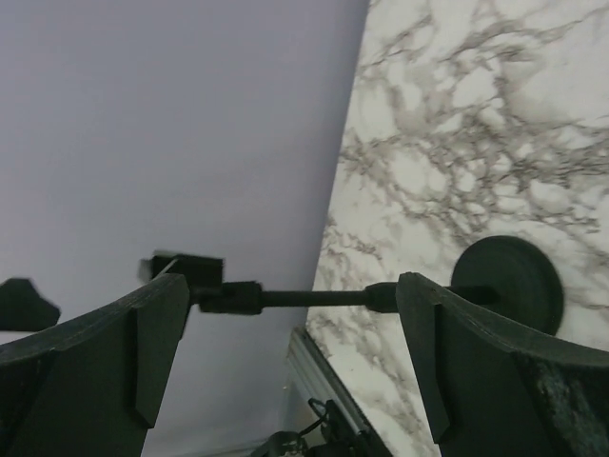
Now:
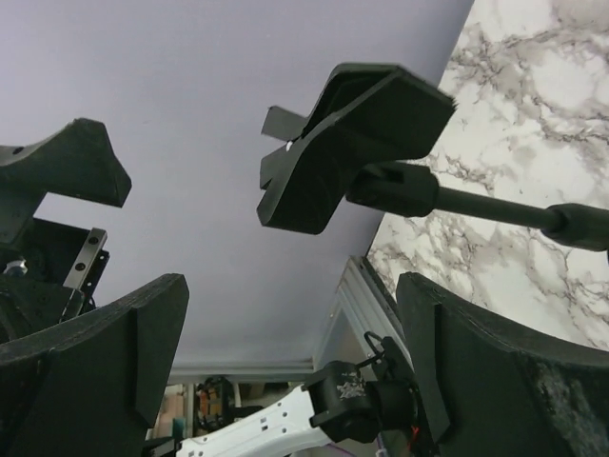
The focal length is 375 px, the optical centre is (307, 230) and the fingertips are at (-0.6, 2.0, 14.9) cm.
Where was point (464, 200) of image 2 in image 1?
[289, 297]
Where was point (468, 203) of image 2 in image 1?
[293, 298]
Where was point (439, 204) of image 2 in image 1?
[267, 303]
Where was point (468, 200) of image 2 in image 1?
[292, 296]
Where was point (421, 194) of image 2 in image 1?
[250, 300]
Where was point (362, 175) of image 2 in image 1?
[205, 296]
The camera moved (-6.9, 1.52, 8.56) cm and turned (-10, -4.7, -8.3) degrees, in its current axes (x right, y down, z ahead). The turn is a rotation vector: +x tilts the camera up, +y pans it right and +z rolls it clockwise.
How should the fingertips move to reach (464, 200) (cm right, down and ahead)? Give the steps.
In image 1: (289, 297)
Lens distortion: small
With the camera's turn undone = (289, 297) rotated by (10, 4.7, 8.3) degrees = (315, 230)
Parallax in x = 315 − 464 = -149 px
Pixels from centre = 315 − 307 = 8 px
Depth = (focal length × move right − pixels from centre × move ahead) / parallax = (375 × (-6.9) − 8 × 8.56) / (-149) = (-2587.5 − 68.48) / (-149) = -2655.98 / (-149) = 17.8 cm
Right of the camera = (x − centre x) × depth / focal length = (464 − 307) × 17.8 / 375 = 7.5 cm
Down from the camera = (y − centre y) × depth / focal length = (200 − 230) × 17.8 / 375 = -1.4 cm
From the fingertips = (right, down, depth) − fingertips = (7.5, -1.4, 17.8) − (-0.6, 2.0, 14.9) = (8.1, -3.4, 2.9) cm
Between the fingers? no
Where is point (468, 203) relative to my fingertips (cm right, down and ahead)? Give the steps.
In image 1: (293, 298)
Lens distortion: small
With the camera's turn undone = (293, 298) rotated by (10, 4.7, 8.3) degrees = (319, 232)
Parallax in x = 319 − 468 = -149 px
Pixels from centre = 319 − 307 = 12 px
Depth = (focal length × move right − pixels from centre × move ahead) / parallax = (375 × (-6.9) − 12 × 8.56) / (-149) = (-2587.5 − 102.72) / (-149) = -2690.22 / (-149) = 18.1 cm
Right of the camera = (x − centre x) × depth / focal length = (468 − 307) × 18.1 / 375 = 7.8 cm
Down from the camera = (y − centre y) × depth / focal length = (203 − 230) × 18.1 / 375 = -1.3 cm
From the fingertips = (right, down, depth) − fingertips = (7.8, -1.3, 18.1) − (-0.6, 2.0, 14.9) = (8.4, -3.3, 3.2) cm
Between the fingers? no
